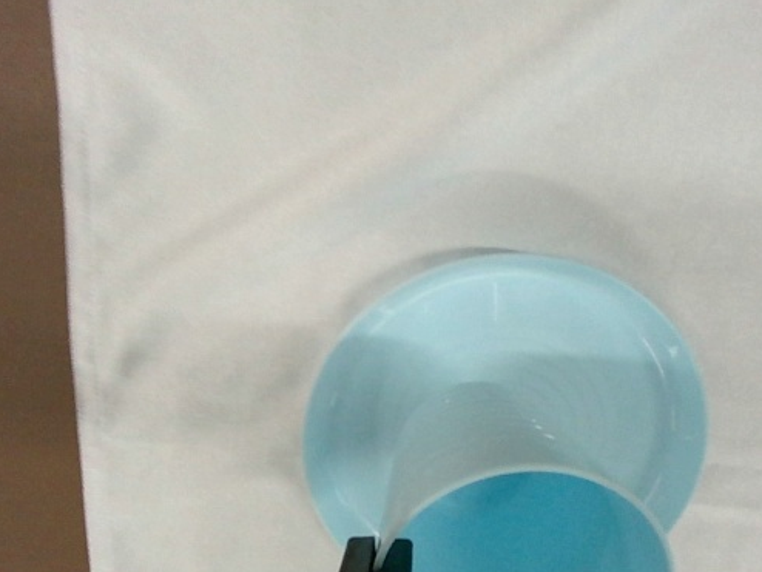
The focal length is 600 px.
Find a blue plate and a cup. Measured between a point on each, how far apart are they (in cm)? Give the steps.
Blue plate: pixel (380, 381), depth ≈ 27.9 cm
Cup: pixel (548, 566), depth ≈ 22.9 cm
Offset in the image plane ≈ 9.7 cm
Depth offset = 27.9 − 22.9 = 5.0 cm
Total distance = √(offset in the image plane² + depth offset²) = √(9.7² + 5.0²) = 10.9 cm
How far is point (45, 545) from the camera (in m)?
0.317
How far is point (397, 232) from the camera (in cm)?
26.0
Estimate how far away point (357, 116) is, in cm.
24.3
